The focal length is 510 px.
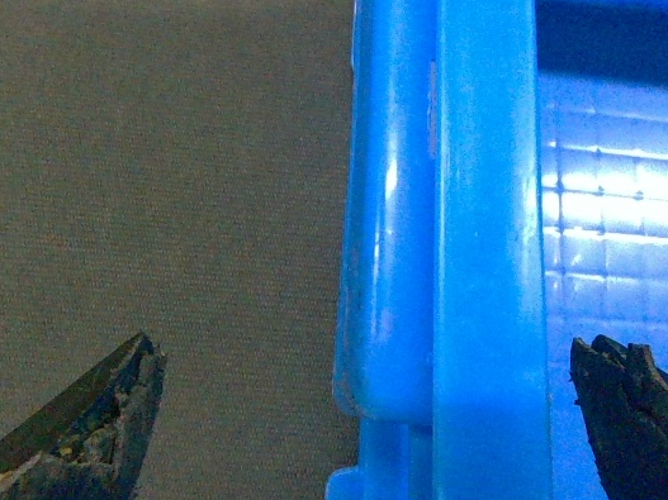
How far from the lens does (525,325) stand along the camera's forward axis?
7.6 cm

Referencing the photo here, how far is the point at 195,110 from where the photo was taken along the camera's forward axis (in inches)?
9.79

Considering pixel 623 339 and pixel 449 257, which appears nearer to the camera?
pixel 449 257

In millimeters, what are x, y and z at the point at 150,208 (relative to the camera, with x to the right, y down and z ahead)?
(-84, -19, 235)

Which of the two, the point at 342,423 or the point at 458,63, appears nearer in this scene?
the point at 458,63

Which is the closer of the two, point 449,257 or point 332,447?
point 449,257

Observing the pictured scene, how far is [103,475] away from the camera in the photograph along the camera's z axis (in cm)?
7.8

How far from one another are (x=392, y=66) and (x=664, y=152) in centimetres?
24.0

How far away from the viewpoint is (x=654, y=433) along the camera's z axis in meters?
0.081

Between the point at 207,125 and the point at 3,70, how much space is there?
0.102 m

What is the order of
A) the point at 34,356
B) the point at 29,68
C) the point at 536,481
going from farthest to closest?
the point at 29,68, the point at 34,356, the point at 536,481

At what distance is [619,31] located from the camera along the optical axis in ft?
0.891

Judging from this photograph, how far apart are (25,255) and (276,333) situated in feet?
0.381

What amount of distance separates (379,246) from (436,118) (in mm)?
22

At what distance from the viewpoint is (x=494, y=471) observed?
0.069 meters

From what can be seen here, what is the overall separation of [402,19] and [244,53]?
0.196m

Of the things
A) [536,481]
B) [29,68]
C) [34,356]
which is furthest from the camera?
[29,68]

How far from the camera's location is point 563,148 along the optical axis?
255 mm

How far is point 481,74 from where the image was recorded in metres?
0.078

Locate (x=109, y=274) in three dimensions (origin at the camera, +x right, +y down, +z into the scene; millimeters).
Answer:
(-99, 11, 227)

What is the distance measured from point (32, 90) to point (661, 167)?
31.2 cm

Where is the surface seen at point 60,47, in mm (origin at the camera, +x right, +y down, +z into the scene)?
(-135, -101, 251)

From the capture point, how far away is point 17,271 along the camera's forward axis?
0.734ft
